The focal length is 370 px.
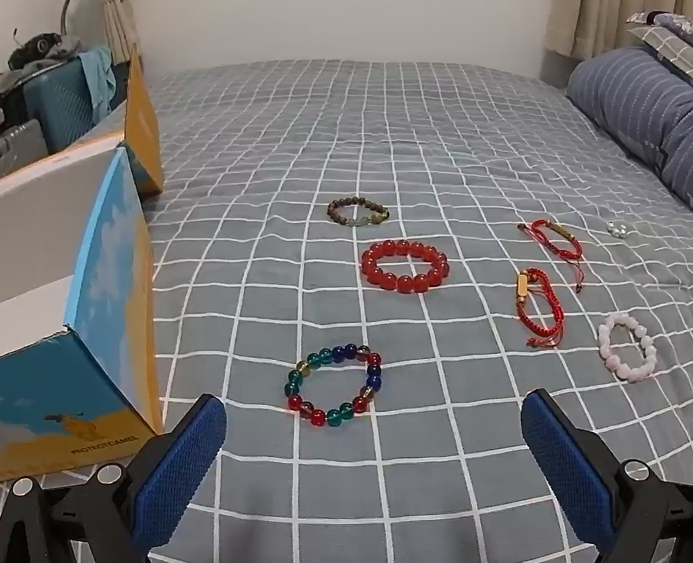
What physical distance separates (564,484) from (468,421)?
143 millimetres

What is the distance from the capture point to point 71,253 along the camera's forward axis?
298mm

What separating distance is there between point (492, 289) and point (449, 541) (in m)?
0.21

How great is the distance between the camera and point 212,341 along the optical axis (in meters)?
0.25

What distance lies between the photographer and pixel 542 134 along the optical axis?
704mm

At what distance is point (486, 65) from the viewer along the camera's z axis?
3.334 ft

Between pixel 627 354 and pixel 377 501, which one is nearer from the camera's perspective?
pixel 377 501

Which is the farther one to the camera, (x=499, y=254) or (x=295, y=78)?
(x=295, y=78)

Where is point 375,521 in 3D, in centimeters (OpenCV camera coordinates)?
(1.3, 12.6, 16.1)

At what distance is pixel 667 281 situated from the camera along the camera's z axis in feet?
0.99

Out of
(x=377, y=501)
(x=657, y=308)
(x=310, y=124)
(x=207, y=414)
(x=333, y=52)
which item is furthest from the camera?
(x=333, y=52)

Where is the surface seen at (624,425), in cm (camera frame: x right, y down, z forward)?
(19.5, 10.1, 18.6)

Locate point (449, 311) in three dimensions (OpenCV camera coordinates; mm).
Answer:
(80, 23, 276)

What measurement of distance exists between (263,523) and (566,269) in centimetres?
33.8

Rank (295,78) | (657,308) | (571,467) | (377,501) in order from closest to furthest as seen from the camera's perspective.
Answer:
1. (571,467)
2. (377,501)
3. (657,308)
4. (295,78)

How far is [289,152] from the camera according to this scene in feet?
1.84

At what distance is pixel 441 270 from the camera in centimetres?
30.5

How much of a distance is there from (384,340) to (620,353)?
20.3cm

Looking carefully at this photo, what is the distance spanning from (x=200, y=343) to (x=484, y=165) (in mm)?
487

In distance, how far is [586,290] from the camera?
0.29 m

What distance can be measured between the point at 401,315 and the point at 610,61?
1.03 m

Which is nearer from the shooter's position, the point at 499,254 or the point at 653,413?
the point at 653,413

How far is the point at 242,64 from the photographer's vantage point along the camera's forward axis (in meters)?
1.01
